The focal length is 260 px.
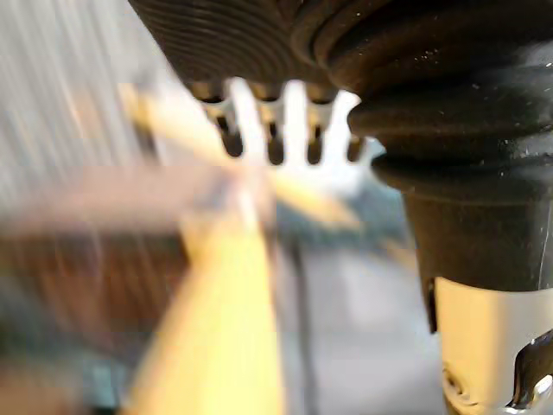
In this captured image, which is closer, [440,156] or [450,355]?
[440,156]

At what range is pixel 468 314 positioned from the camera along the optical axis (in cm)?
8.9

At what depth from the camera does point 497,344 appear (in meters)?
0.09

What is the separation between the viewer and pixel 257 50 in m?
0.09

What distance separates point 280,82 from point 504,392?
146 millimetres

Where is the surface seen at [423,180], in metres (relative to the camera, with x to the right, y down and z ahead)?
(0.038, -0.010, 0.071)

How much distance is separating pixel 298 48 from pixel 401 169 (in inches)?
1.87

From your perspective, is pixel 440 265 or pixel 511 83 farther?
pixel 440 265

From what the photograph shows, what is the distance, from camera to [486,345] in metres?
0.09

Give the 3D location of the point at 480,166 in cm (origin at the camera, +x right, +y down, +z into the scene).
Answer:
(5.1, -1.3, 6.7)

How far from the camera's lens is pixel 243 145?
159 mm

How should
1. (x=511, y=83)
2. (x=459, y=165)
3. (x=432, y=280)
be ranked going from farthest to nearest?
(x=432, y=280) → (x=459, y=165) → (x=511, y=83)

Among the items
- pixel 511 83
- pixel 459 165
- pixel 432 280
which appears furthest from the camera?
pixel 432 280

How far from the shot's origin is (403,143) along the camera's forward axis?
69mm

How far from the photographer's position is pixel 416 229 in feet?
0.32

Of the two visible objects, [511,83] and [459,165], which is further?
[459,165]

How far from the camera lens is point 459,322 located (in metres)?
0.09

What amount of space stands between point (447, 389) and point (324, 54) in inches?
5.66

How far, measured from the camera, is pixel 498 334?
0.09 m

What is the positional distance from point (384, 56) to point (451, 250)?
0.06m

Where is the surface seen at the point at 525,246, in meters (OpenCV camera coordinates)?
(0.068, 0.009, 0.073)

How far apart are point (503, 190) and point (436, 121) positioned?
2.8 cm
